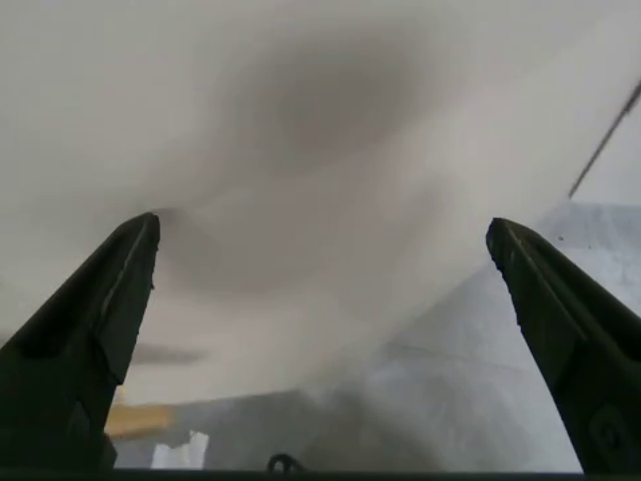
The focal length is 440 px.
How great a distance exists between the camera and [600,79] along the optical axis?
341 mm

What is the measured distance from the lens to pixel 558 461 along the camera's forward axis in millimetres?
624

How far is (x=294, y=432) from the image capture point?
73.9cm

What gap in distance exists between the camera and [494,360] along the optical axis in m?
0.69

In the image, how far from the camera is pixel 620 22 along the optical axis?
290mm

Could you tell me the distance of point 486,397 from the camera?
0.67m

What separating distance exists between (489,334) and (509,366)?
0.175ft

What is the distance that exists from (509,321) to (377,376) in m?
0.23

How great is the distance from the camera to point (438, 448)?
2.199 ft

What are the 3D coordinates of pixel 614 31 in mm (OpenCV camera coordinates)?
(193, -138, 298)

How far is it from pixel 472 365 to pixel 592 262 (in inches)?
9.41

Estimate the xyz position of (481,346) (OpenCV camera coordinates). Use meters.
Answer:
(0.249, 0.166, 0.696)

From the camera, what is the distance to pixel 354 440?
2.324 feet

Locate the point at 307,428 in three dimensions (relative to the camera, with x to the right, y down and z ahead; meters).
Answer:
(-0.023, 0.317, 0.735)

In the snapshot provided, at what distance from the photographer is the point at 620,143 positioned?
41.2cm

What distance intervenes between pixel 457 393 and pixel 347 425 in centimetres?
18.2
